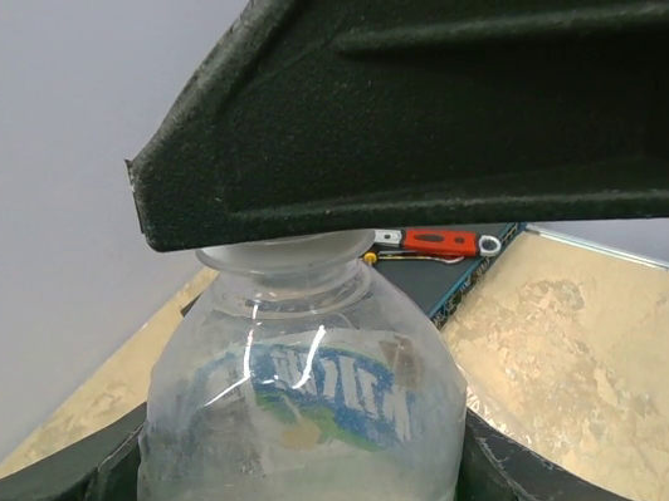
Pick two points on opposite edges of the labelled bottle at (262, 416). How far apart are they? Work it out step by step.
True size ≈ 6.1 cm
Endpoints: (146, 416), (465, 416)
Size in pixels = 465 - 146 = 319 px
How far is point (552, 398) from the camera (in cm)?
62.4
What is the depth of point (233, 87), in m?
0.071
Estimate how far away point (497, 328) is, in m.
0.704
